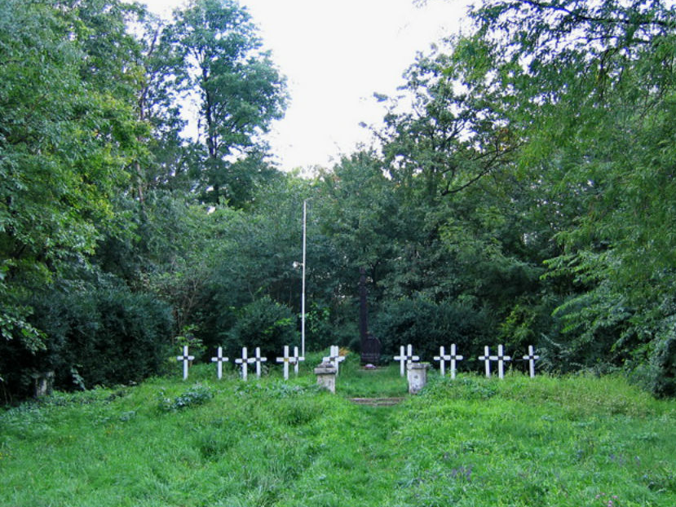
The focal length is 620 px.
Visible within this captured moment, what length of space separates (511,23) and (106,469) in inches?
265

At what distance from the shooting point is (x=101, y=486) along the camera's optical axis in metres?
6.35

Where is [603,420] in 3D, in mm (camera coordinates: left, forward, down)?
(-3826, 8869, 2407)

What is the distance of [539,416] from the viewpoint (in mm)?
9064

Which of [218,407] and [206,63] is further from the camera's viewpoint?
[206,63]

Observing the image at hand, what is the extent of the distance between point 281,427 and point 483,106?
586 inches

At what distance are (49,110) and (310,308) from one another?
13.2 metres

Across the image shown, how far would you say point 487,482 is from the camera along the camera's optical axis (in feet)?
18.9

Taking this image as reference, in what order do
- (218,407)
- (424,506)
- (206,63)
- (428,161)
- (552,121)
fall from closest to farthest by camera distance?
1. (424,506)
2. (552,121)
3. (218,407)
4. (428,161)
5. (206,63)

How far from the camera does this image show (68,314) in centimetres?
1393

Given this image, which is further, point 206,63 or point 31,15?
point 206,63

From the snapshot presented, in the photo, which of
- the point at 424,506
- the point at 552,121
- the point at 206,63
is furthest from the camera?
the point at 206,63

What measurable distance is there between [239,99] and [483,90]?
48.5 ft

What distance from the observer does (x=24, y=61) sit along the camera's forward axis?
1054cm

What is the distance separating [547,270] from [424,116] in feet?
21.7

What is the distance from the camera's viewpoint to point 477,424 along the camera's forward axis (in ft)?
28.1

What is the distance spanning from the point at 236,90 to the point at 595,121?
84.8 ft

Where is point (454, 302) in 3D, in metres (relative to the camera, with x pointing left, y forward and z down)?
(-3.75, 19.79, 1.58)

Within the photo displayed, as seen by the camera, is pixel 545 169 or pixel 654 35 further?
pixel 545 169

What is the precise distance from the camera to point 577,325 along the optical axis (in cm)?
1579

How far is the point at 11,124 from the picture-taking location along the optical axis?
1057 cm

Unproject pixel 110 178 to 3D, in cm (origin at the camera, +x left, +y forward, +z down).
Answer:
(504, 1378, -167)

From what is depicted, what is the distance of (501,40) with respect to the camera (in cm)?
700
